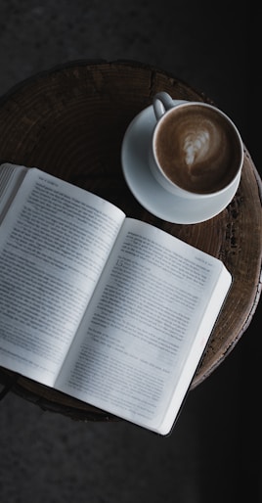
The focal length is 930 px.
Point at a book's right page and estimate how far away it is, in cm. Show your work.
Location: (145, 328)
Edges: (113, 412), (178, 240)
Span in the image = √((178 - 113)² + (412 - 240)²) = 184 px
Actual span ≈ 19.5 cm
Depth = focal length × actual span / span in the image = 930 × 19.5 / 184 = 98.6 cm
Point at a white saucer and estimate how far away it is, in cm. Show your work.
Location: (151, 185)
Edges: (124, 135), (198, 222)
Span in the image = √((198 - 124)² + (222 - 135)²) = 114 px
Actual span ≈ 12.5 cm
Depth = focal length × actual span / span in the image = 930 × 12.5 / 114 = 102.0 cm
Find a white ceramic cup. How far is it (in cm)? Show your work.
Location: (195, 149)
Edges: (157, 93), (229, 202)
Span in the image = √((229 - 157)² + (202 - 93)²) = 131 px
Actual span ≈ 13.6 cm
Depth = focal length × actual span / span in the image = 930 × 13.6 / 131 = 96.5 cm
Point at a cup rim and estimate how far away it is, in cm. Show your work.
Location: (176, 186)
Edges: (191, 101), (203, 198)
Span in the image = √((203 - 191)² + (198 - 101)²) = 98 px
Actual span ≈ 10.1 cm
Depth = focal length × actual span / span in the image = 930 × 10.1 / 98 = 95.8 cm
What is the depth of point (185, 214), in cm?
102.4
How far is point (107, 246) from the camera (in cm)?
98.7
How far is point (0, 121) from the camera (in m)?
1.062
